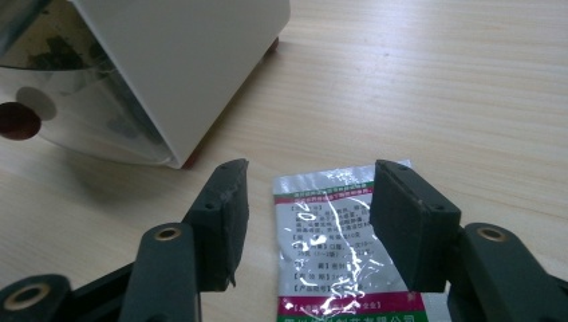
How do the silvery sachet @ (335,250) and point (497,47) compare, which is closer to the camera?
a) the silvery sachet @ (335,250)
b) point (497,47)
a) the silvery sachet @ (335,250)
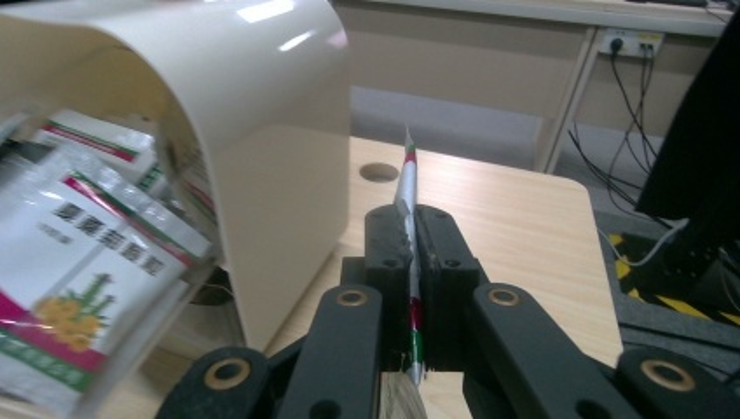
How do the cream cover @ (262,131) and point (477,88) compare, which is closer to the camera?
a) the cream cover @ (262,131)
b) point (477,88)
a) the cream cover @ (262,131)
